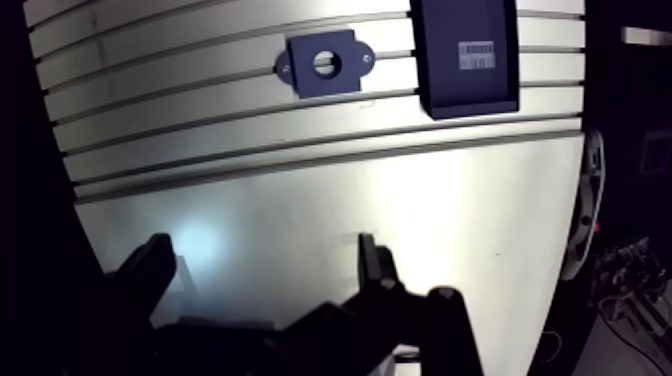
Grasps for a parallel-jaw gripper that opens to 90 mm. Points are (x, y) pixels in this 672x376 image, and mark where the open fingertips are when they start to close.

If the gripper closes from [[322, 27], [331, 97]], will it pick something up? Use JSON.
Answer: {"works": true}

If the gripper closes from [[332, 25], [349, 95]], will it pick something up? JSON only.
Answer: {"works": true}

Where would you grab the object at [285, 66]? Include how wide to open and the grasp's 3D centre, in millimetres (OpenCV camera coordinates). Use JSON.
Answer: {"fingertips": [[320, 27], [330, 98]], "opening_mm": 90, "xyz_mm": [-8, -162, 440]}

